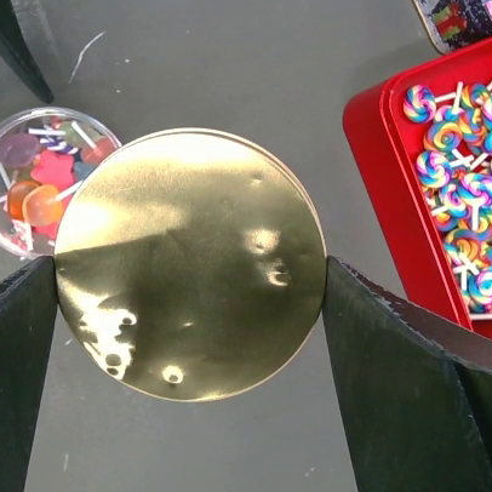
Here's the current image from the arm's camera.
Q1. How wide do my fingers need to spread to hold the gold lid at column 190, row 262, in mm?
A1. 80 millimetres

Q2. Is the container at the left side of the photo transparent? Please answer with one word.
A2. Yes

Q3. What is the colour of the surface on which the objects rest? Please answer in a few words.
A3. Dull grey.

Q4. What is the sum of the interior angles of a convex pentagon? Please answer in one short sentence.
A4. The interior angles of a convex pentagon sum to 540 degrees.

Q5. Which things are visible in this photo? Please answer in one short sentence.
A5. A shiny round lid held between two gripper fingers, a tray of swirled lollipops, a clear round container of assorted sweets and part of a printed object are visible on a flat surface.

